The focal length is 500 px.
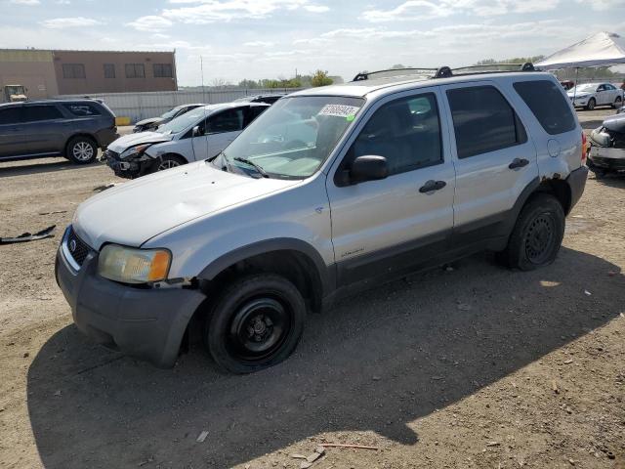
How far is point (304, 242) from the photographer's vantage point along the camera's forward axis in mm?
3318

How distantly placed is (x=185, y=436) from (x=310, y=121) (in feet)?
7.90

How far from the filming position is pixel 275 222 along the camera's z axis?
10.5 feet

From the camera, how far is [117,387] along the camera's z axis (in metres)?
3.32

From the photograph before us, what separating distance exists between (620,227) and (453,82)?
3635 millimetres

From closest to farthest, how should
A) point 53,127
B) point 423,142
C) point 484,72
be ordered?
point 423,142, point 484,72, point 53,127

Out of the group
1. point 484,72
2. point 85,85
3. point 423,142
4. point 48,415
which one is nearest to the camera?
point 48,415

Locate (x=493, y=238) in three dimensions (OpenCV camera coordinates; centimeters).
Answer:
(165, 4, 457)

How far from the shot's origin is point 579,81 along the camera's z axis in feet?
139

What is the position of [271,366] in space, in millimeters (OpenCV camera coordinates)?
(-279, 912, 3461)

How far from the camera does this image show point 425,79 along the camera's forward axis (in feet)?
13.9

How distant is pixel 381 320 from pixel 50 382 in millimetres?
2446

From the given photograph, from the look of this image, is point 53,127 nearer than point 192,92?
Yes

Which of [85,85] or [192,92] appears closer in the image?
[192,92]

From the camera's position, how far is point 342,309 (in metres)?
4.31

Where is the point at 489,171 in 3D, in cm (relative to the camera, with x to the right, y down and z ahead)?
(151, -54, 427)

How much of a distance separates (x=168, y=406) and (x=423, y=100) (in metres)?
2.91

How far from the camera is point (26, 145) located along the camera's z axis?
42.9 feet

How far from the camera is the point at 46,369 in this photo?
353cm

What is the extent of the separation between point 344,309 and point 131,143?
712 centimetres

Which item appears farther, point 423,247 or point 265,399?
point 423,247

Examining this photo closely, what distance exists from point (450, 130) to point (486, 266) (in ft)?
5.65

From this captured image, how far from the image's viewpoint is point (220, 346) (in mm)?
3219
